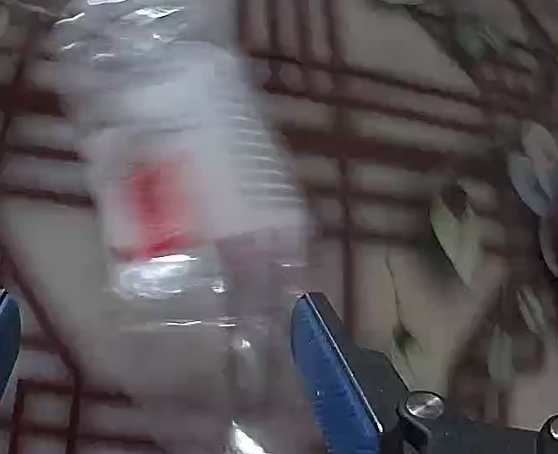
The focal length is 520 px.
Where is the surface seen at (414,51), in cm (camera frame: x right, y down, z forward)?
(7.1, -8.3, 24.4)

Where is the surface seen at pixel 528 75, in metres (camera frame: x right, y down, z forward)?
(0.150, -0.080, 0.272)

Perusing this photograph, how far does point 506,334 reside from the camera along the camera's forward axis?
8.33 inches

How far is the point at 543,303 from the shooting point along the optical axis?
0.22m

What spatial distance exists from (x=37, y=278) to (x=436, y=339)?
0.15 metres

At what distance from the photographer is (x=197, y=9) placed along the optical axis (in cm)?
21.1

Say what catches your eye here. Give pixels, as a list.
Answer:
- clear plastic bottle [188,168]

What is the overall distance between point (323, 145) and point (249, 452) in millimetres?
119

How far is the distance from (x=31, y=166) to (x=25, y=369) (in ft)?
0.23

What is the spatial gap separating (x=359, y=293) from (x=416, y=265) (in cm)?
3.0

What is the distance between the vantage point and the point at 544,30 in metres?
0.30

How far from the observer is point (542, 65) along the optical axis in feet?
0.92

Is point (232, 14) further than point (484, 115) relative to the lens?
No

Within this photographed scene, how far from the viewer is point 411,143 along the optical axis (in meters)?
0.22

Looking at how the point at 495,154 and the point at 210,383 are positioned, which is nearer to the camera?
the point at 210,383

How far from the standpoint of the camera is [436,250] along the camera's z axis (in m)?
0.21

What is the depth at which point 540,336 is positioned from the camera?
8.56 inches

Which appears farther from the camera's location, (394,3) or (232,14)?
(394,3)
